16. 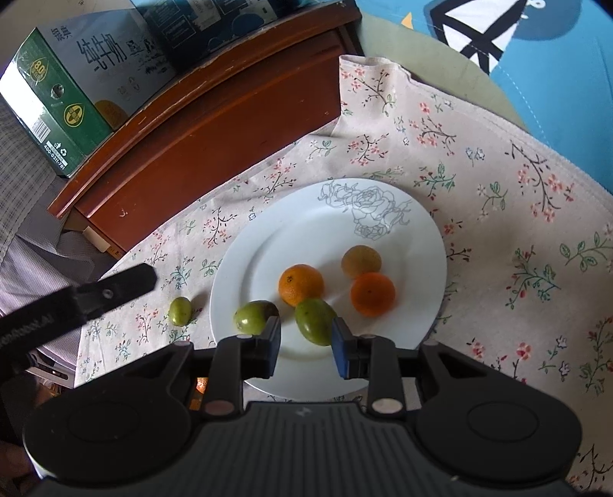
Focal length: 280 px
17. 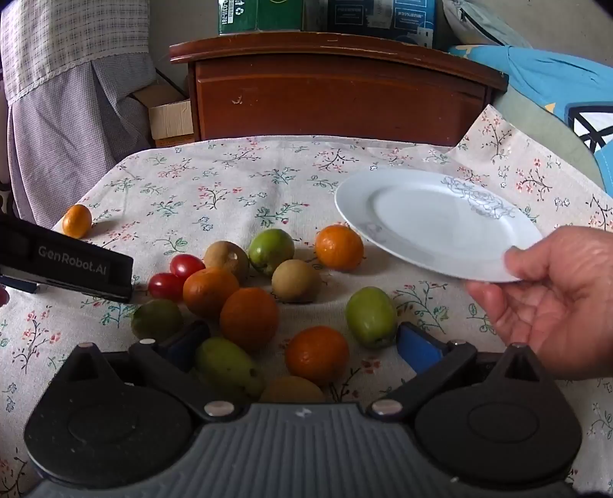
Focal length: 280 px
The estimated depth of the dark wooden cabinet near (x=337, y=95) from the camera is 35 centimeters.
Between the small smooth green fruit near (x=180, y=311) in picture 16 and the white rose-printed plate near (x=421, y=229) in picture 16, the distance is 24 centimeters.
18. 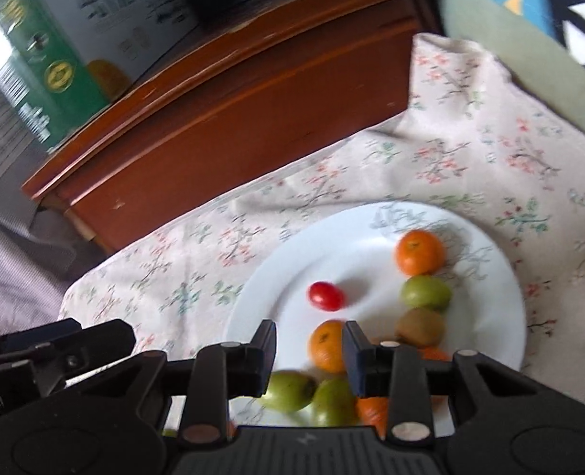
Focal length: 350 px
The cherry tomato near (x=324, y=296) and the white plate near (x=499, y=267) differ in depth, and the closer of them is the white plate.
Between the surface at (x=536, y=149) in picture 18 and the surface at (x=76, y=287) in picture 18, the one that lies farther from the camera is the surface at (x=76, y=287) in picture 18.
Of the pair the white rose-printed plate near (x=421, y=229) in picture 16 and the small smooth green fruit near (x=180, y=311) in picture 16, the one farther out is the small smooth green fruit.
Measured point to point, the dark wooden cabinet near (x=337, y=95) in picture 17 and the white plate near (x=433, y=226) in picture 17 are 23 centimeters apart.
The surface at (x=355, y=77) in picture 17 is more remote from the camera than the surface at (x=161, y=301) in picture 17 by 18 centimeters.
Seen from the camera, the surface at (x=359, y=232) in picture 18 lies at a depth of 27 centimeters.
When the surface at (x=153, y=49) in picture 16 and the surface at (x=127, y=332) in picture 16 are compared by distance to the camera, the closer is the surface at (x=127, y=332) in picture 16.
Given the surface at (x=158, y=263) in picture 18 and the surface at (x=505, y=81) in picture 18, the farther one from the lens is the surface at (x=158, y=263) in picture 18.
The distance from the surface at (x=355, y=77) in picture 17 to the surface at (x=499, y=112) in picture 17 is 24 centimeters.
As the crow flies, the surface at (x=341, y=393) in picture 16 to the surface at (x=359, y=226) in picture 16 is 14 centimeters.
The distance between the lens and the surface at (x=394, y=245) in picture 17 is 20 centimeters.
